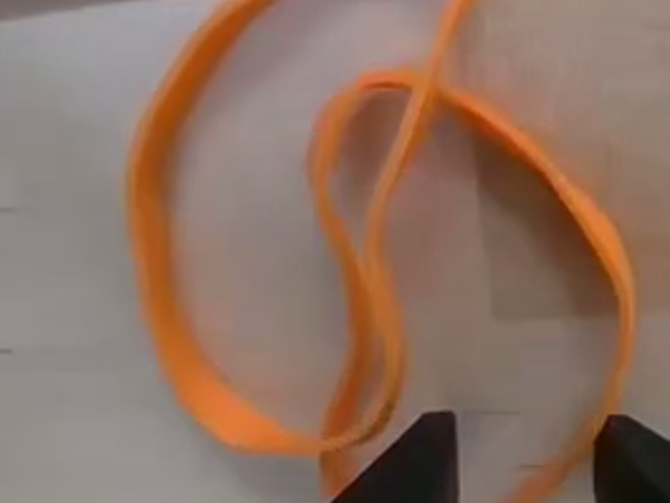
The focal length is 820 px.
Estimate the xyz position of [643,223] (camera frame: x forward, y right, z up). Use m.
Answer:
(0.091, 0.035, 0.003)

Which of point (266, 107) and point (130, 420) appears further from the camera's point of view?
point (130, 420)

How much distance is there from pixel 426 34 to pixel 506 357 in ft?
0.133

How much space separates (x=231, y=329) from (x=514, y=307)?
3.9cm

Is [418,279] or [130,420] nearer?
[418,279]

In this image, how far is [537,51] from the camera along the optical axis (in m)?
0.088

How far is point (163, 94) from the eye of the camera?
3.98 inches

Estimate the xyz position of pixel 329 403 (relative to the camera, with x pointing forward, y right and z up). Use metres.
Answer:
(0.113, 0.000, -0.021)

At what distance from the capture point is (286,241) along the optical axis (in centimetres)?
10.5

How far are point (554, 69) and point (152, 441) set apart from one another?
79mm

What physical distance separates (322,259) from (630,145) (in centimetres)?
4.0

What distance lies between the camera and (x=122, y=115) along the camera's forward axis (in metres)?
0.106

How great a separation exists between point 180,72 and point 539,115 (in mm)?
42

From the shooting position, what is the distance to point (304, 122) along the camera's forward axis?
9.9 cm

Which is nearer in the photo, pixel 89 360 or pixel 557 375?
pixel 557 375

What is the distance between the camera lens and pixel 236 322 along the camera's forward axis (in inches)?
4.43

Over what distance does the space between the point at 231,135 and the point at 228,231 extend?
0.041ft

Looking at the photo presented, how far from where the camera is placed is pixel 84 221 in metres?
0.114

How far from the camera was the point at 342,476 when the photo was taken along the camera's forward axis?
0.380 ft

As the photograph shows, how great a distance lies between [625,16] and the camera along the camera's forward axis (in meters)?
0.084

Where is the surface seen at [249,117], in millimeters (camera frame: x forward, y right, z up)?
(101, -10, 16)
